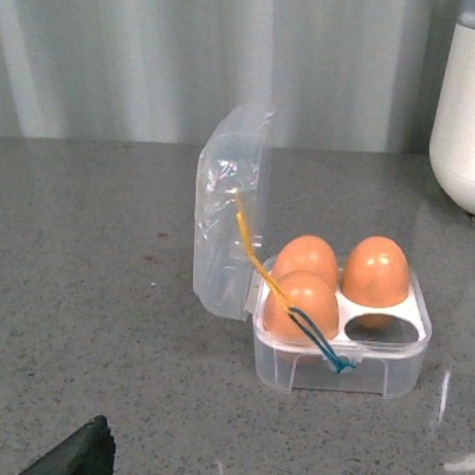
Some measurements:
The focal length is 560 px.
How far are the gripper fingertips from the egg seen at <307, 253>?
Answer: It measures 0.236 m.
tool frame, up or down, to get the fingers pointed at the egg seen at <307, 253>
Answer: The gripper should go down.
